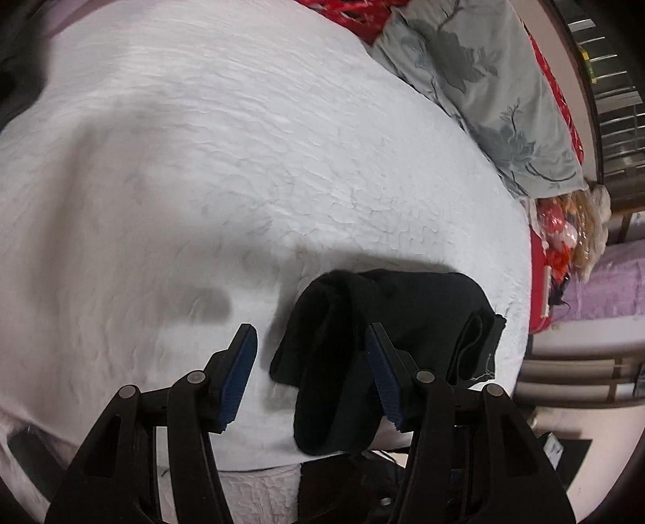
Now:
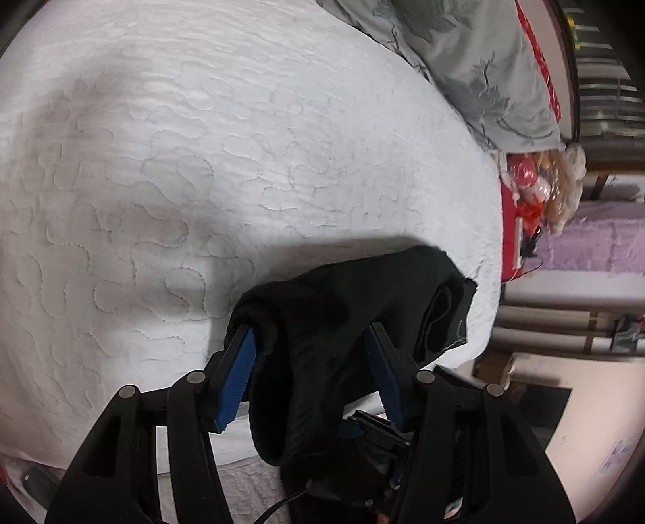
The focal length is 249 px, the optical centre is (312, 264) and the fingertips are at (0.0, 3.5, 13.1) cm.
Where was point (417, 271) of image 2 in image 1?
[451, 292]
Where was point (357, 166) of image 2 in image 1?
[405, 198]
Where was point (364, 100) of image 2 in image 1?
[410, 142]
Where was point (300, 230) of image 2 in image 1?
[358, 242]
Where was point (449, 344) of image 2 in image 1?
[478, 375]
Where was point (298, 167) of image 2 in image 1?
[359, 191]
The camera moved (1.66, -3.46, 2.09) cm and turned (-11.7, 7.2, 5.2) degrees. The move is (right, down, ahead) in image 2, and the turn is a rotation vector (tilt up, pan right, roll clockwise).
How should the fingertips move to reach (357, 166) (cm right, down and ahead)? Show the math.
In image 1: (405, 198)
Lens distortion: small
Corrected for the turn = (405, 198) rotated by (11.7, -7.2, -5.2) degrees = (368, 136)
Parallax in y = 136 − 166 = -30 px
Pixels from centre = 136 − 264 = -128 px
Depth = (focal length × move down − pixels from centre × move ahead) / parallax = (249 × (-3.46) − (-128) × 2.09) / (-30) = (-861.54 − (-267.52)) / (-30) = -594.02 / (-30) = 19.8 cm
Right of the camera ≈ 3.9 cm
Down from the camera ≈ -8.3 cm
Offset = (right, down, depth) − fingertips = (3.9, -8.3, 19.8) − (0.0, 3.5, 13.1) = (3.9, -11.8, 6.7) cm
Between the fingers? no
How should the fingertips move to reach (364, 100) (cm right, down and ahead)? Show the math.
In image 1: (410, 142)
Lens distortion: too large to triangulate
Depth ≈ 20.6 cm
Right of the camera ≈ 5.2 cm
Down from the camera ≈ -16.4 cm
Offset = (right, down, depth) − fingertips = (5.2, -16.4, 20.6) − (0.0, 3.5, 13.1) = (5.2, -19.9, 7.5) cm
Between the fingers? no
